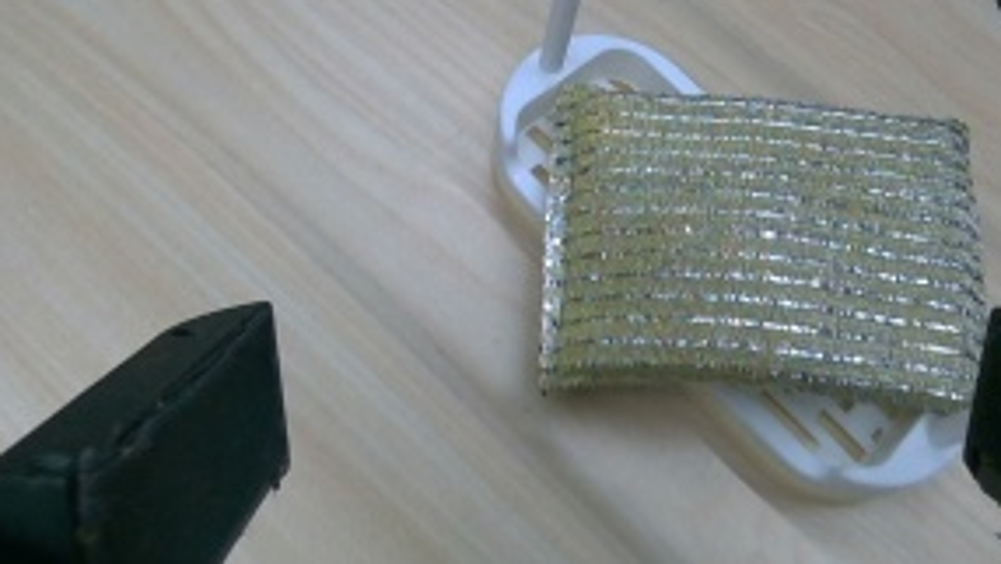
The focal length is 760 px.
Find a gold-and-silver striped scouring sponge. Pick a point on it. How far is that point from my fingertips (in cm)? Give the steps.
Where the fingertips would meet: pixel (618, 345), depth: about 11.2 cm
Gold-and-silver striped scouring sponge: pixel (764, 246), depth: about 20.6 cm
Forward = object depth - fingertip depth = 20.6 - 11.2 = 9.4 cm
Right of the fingertips: about 4.7 cm
Down from the fingertips: about -2.0 cm
Straight-line distance = sqrt(forward^2 + right^2 + down^2) = sqrt(9.4^2 + 4.7^2 + (-2.0)^2) = 10.7 cm
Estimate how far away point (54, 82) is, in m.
0.237
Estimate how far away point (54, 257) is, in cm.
21.5
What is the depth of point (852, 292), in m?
0.203
